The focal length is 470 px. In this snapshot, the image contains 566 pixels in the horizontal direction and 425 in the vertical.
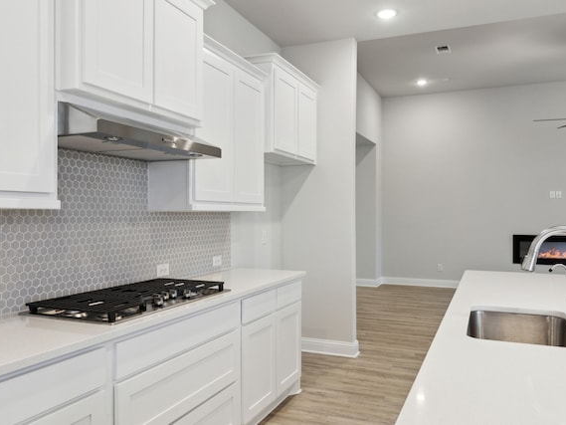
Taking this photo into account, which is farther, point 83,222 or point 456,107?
point 456,107

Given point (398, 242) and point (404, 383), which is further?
point (398, 242)

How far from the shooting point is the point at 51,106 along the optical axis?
5.73 feet

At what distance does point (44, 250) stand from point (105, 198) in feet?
1.44

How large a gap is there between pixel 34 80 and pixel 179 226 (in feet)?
4.79

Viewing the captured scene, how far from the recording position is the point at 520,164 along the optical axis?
281 inches

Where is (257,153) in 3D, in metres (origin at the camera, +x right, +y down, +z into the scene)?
(-0.18, -0.41, 3.29)

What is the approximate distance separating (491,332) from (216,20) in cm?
277

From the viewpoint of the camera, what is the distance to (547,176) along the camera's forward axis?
22.8ft

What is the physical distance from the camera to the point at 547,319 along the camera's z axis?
2.01 meters

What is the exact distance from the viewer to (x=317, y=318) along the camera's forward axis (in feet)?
14.3

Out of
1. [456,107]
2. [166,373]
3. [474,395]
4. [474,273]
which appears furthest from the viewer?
[456,107]

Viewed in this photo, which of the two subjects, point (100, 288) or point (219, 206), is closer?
point (100, 288)

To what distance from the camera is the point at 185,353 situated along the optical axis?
2114 mm

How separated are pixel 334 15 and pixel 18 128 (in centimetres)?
282

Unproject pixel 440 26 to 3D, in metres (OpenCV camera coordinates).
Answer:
(1.32, -1.57, 3.90)

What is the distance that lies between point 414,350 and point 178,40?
11.5ft

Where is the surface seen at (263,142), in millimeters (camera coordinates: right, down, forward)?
(-143, -504, 3385)

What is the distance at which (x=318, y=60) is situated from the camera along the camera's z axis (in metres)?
4.38

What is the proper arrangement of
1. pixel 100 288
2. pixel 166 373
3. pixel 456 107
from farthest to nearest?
pixel 456 107 > pixel 100 288 > pixel 166 373

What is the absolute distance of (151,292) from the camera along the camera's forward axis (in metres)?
2.33

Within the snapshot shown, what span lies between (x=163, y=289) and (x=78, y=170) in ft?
2.36

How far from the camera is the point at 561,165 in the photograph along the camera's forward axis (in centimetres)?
688
